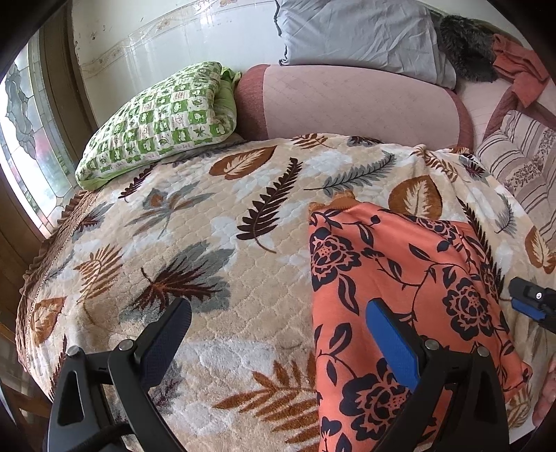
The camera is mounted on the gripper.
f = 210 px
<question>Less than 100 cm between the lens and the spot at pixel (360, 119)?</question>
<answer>yep</answer>
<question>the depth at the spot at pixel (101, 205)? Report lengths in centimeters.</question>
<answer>Maybe 40.6 cm.</answer>
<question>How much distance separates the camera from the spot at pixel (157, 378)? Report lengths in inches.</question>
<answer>Looks like 2.5 in.</answer>
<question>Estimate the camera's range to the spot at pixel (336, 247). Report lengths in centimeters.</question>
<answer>Roughly 20.8 cm.</answer>
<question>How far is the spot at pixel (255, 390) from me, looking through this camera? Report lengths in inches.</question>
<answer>It's 6.2 in away.</answer>
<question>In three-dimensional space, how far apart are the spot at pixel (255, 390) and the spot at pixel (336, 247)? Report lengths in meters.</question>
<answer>That's roughly 0.159 m.</answer>
